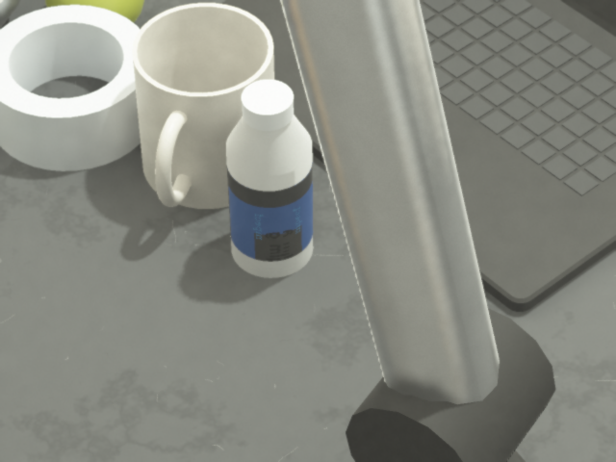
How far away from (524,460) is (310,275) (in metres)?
0.207

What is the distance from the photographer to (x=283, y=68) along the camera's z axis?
134.9 cm

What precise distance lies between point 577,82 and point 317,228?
215 mm

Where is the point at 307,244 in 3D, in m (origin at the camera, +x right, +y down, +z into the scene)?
(0.000, 0.009, 1.230)

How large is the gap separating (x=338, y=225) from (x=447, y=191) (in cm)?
34.9

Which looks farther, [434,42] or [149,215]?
[434,42]

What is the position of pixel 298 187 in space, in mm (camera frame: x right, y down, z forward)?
(-5, -26, 1185)

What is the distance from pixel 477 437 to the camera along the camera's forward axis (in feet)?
3.223

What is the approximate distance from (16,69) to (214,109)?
0.593ft

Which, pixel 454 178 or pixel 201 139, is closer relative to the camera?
pixel 454 178

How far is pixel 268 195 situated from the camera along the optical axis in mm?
1180

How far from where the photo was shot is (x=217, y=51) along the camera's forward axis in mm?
1289

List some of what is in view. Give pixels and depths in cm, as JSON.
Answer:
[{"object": "mug", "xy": [192, 119], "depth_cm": 121.8}]

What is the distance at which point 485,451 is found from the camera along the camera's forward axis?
3.230 feet

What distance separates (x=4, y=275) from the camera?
123.6 cm

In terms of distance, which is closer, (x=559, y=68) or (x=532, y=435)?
(x=532, y=435)

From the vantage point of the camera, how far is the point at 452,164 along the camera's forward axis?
923mm

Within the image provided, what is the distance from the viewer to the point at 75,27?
1.332 meters
